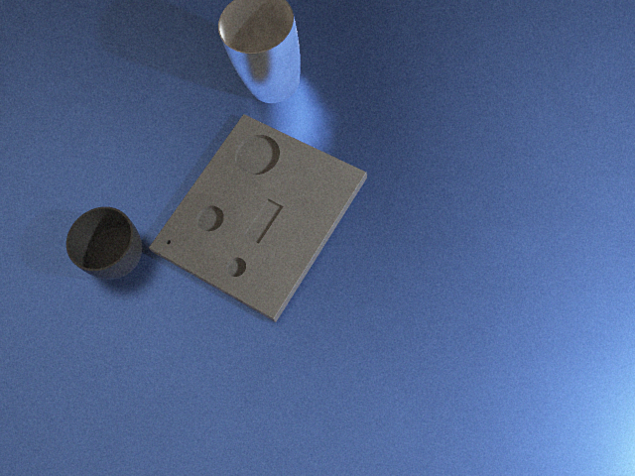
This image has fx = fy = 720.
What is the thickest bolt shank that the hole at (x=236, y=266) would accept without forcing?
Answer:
22 millimetres.
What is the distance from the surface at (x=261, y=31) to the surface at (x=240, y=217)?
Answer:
223 millimetres.
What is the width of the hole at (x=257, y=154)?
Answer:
51 millimetres.
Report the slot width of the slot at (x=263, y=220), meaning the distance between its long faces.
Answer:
20 millimetres.
